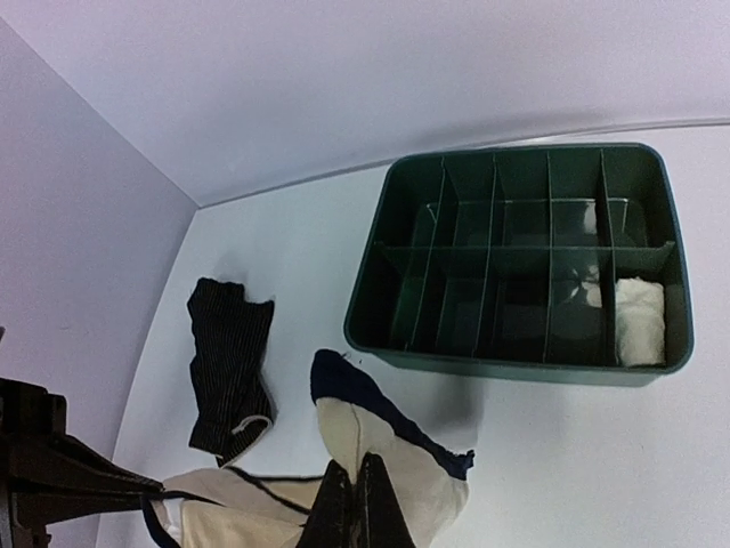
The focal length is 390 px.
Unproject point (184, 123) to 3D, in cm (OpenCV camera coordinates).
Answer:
(-29.3, -25.6, 58.9)

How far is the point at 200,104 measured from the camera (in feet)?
1.801

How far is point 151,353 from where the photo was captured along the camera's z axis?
61.5 centimetres

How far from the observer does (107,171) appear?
0.601 m

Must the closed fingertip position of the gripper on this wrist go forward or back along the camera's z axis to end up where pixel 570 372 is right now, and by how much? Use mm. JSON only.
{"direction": "forward", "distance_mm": 171}

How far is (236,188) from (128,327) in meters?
0.338

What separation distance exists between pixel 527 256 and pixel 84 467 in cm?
37.5

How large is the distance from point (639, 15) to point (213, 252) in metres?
0.733

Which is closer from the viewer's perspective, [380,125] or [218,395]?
[218,395]

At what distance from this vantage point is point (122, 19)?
0.405 m

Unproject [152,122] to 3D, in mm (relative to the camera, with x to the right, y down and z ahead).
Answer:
(-359, -267, 591)

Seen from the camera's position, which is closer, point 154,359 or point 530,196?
point 530,196

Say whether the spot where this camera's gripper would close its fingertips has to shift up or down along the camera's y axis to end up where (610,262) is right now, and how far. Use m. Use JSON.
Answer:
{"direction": "up", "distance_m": 0.064}

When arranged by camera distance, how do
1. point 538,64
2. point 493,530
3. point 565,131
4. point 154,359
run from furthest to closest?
point 154,359 > point 565,131 > point 538,64 > point 493,530

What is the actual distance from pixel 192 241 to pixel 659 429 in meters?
0.780

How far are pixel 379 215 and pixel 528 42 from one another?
11.08 inches

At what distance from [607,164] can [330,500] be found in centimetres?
41.4

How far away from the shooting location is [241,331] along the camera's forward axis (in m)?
0.514

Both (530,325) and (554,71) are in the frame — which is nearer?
(530,325)

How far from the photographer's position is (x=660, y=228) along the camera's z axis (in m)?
0.301

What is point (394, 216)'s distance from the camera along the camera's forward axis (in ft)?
1.448

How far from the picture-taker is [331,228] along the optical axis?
1.845ft

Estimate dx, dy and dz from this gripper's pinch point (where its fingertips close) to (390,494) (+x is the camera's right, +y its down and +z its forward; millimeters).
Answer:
(8, -6, -20)

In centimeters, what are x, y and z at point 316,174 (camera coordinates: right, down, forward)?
(-7.0, -17.5, 66.4)

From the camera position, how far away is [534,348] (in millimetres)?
350

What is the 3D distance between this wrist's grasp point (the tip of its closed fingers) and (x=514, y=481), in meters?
0.287

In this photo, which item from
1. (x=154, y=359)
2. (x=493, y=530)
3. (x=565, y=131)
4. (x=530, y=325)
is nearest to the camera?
(x=493, y=530)
